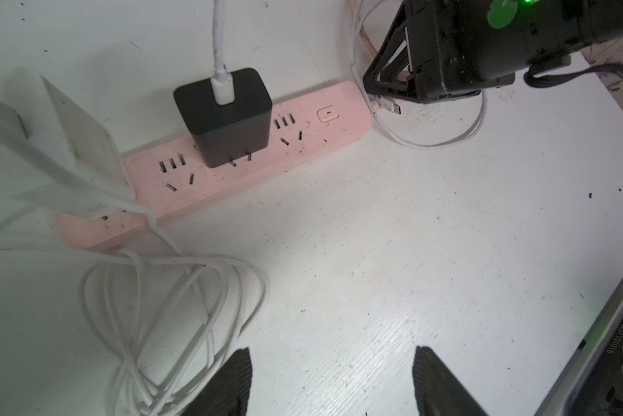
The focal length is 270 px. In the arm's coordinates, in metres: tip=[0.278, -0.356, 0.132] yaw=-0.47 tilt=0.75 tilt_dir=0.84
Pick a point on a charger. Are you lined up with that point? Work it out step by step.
Charger: at (225, 115)
Spot straight below the gripper: (299, 320)
Error right in the picture ≈ -0.053 m
Error up in the picture ≈ 0.110 m
Picture right, in the arm's axes = (cos(yaw), sin(yaw)) = (cos(-0.47), sin(-0.47)) = (0.892, -0.453)
Picture up, in the arm's axes = (-sin(yaw), cos(yaw)) = (0.453, 0.892)
Move = error right * picture right + error up * picture up = -0.053 * (0.892, -0.453) + 0.110 * (0.453, 0.892) = (0.003, 0.122) m
Goal = tip + move = (0.278, -0.356) + (0.003, 0.122) = (0.281, -0.234) m
Distance to move = sqrt(0.003^2 + 0.122^2) = 0.122 m
Lined up (within 0.02 m)? 0.122 >= 0.02, so no
